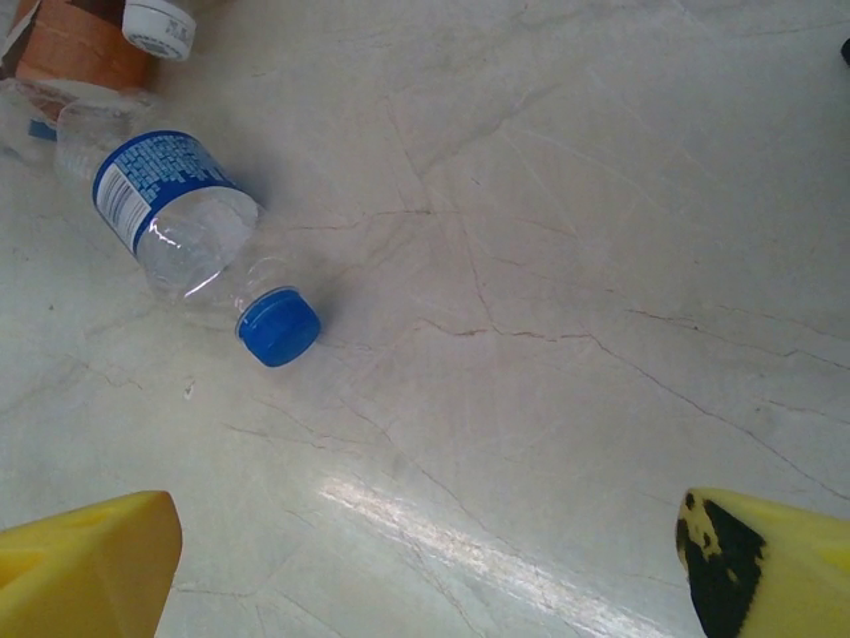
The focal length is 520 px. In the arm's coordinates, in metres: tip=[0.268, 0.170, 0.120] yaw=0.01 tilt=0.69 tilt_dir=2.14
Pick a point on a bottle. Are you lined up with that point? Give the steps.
Bottle: at (154, 185)
Where the gripper would land if lowered straight down: (547, 444)
Gap right in the picture ≈ -0.146 m
Gap up in the picture ≈ 0.106 m
Picture right, in the arm's axes = (cos(yaw), sin(yaw)) = (cos(0.01), sin(0.01)) = (1.000, 0.010)
Picture up, in the arm's axes = (-sin(yaw), cos(yaw)) = (-0.010, 1.000)
Move = gap right × picture right + gap up × picture up = -0.146 × (1.000, 0.010) + 0.106 × (-0.010, 1.000) = (-0.147, 0.105) m
Goal = tip + move = (0.268, 0.170) + (-0.147, 0.105) = (0.121, 0.275) m
Distance to move = √((-0.147)² + 0.105²) = 0.181 m
Lined up (within 0.02 m)? 0.181 ≥ 0.02, so no
